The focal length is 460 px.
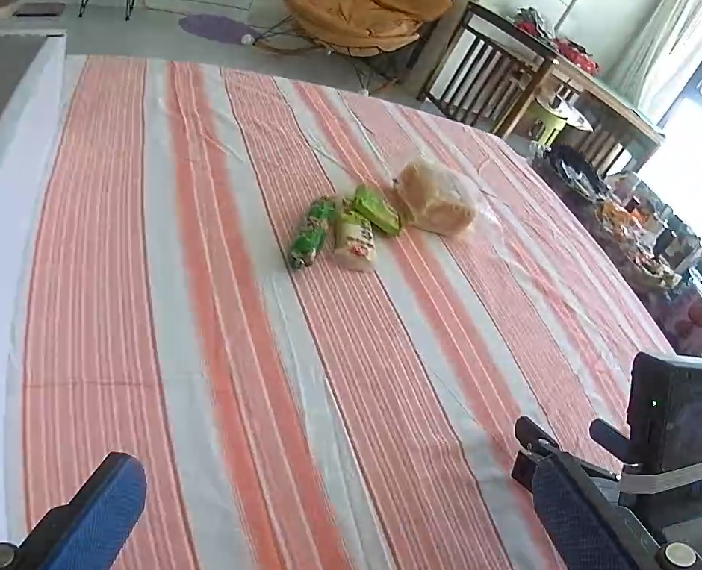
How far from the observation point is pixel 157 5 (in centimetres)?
214.9

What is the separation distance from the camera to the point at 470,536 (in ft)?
0.81

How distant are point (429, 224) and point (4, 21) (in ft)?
8.24

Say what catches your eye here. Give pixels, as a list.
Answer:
- curtain (682, 5)

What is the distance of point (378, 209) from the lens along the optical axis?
430 millimetres

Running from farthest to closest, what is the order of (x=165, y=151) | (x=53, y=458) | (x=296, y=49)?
(x=296, y=49) → (x=165, y=151) → (x=53, y=458)

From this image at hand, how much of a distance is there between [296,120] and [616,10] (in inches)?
128.30

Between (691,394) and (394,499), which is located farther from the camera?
(394,499)

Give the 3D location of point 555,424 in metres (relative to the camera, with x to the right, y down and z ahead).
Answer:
(0.178, 0.116, 0.355)

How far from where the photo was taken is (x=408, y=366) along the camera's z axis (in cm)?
32.9

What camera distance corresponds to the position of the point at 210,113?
472 millimetres

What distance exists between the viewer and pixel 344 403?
28.5 centimetres

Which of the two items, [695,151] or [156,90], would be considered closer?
[156,90]

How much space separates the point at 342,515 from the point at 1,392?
7.75 inches

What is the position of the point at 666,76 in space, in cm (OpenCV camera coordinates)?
(226.9, -155.7, 249.2)

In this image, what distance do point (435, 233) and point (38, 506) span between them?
1.397ft

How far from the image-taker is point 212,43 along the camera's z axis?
6.654 feet

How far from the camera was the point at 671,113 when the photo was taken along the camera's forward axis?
2.64m
